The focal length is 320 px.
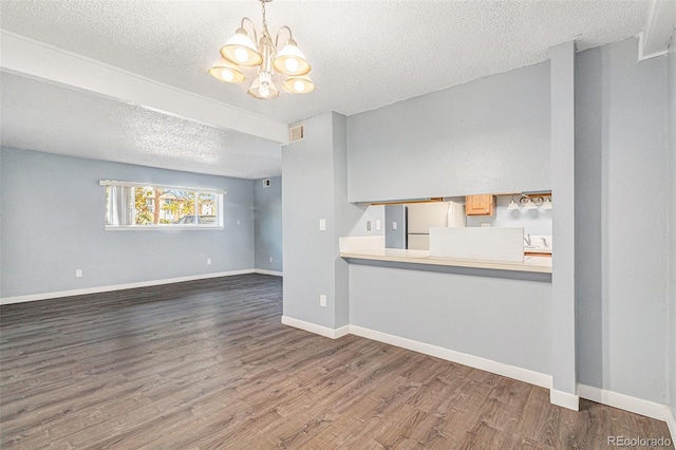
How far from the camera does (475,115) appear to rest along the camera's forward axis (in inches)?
105

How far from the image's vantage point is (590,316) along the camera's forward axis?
2.20 meters

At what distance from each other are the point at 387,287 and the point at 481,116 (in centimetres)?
182

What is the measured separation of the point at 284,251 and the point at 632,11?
353 cm

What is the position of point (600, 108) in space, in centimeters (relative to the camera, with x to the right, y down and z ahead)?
(178, -79, 217)

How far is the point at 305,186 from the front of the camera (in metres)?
3.71

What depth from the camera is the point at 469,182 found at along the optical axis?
272 centimetres

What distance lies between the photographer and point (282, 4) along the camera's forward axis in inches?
68.6

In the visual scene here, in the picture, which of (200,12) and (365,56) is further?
(365,56)

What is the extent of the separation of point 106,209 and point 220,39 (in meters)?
5.30

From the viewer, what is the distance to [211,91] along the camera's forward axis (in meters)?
2.91

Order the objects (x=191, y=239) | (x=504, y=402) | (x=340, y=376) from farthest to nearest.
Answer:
(x=191, y=239) → (x=340, y=376) → (x=504, y=402)

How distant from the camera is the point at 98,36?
205 centimetres

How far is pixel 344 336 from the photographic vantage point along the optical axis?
138 inches

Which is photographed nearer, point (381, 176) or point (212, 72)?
point (212, 72)

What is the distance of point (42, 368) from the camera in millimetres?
2746

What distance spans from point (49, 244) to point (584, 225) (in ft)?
23.7

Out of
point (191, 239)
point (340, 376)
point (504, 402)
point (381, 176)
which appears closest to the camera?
point (504, 402)

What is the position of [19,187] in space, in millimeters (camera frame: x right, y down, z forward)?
(-5018, -591, 5023)

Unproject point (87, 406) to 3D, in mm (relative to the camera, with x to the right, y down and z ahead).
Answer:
(-1697, 1225, 2156)

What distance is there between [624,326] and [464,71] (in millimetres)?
2126

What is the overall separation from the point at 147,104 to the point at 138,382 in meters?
2.25

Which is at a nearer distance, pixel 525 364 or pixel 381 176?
pixel 525 364
